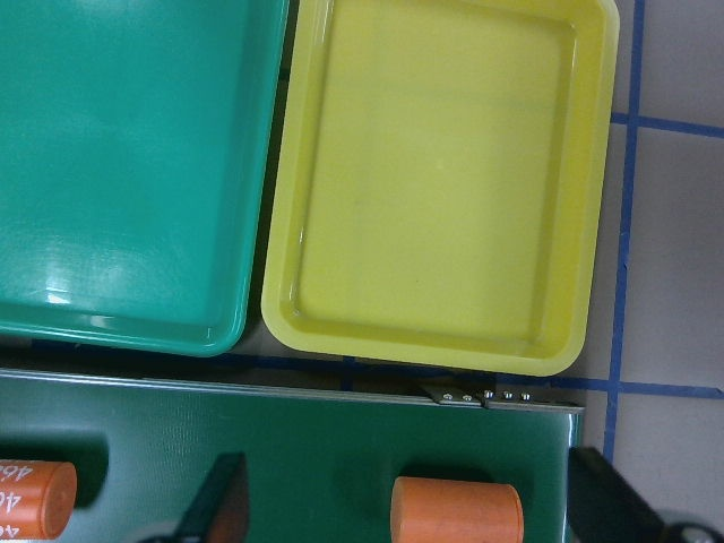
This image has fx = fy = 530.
Find the distance between pixel (335,39) and the camera. In centimeters, please. Answer in JSON. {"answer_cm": 43.6}
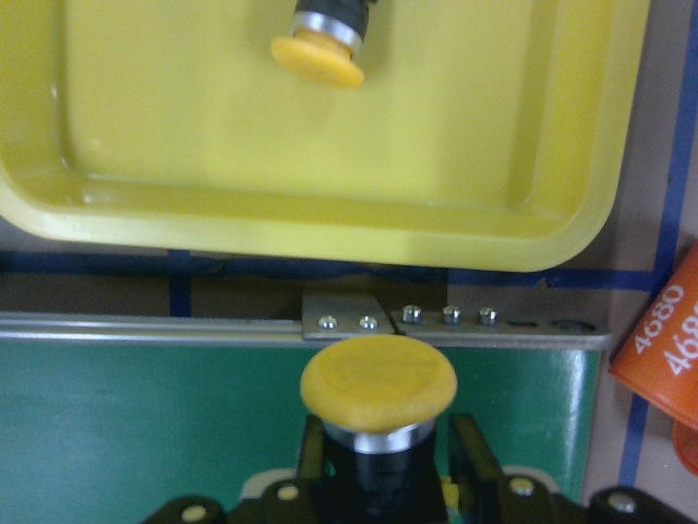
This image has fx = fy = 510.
Find the distance between pixel (212,386) and the camera. In centimeters, please. Answer in JSON. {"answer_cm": 18.0}
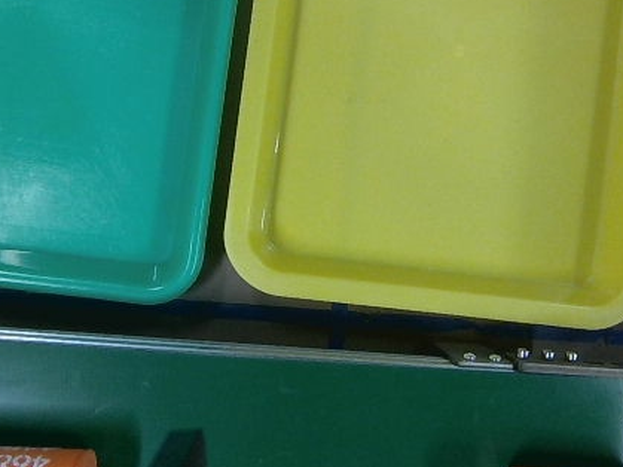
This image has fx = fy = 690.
Find the distance between pixel (368,211) and the camera. In centimeters, please. Answer in JSON. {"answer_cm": 43.7}
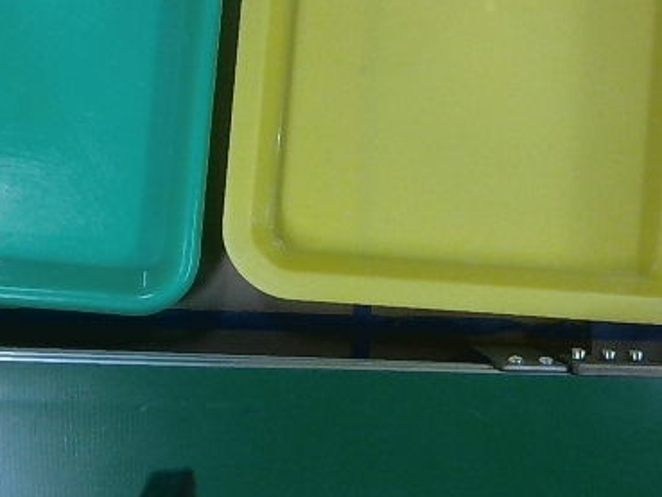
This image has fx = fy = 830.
Find the distance between pixel (501,155) and the camera. In centimeters, please. Answer in JSON. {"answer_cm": 45.0}
